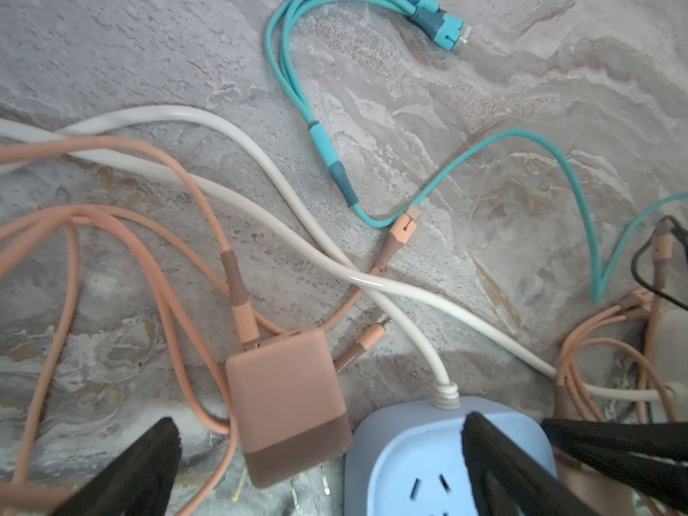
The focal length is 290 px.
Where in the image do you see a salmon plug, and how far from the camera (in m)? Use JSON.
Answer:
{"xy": [286, 402], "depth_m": 0.108}

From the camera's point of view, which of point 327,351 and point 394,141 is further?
point 394,141

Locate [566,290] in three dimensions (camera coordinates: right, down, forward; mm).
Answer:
(145, 20, 202)

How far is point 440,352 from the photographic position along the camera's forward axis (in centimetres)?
16.5

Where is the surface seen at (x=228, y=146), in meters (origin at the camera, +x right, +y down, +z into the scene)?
(-0.058, -0.052, 0.141)

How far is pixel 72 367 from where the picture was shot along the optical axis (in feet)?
0.355

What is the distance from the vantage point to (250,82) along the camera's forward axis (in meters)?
0.149

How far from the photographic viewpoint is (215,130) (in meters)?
0.140

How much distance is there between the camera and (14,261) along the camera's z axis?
104mm

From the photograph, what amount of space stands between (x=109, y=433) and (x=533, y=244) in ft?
0.810

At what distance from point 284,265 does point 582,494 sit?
7.22 inches

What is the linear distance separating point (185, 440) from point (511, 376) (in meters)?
0.177

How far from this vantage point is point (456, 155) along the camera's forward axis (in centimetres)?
18.7

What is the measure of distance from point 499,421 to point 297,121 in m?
0.171

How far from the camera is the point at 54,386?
106 mm

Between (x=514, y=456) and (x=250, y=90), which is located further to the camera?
(x=250, y=90)

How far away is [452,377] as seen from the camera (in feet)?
0.544
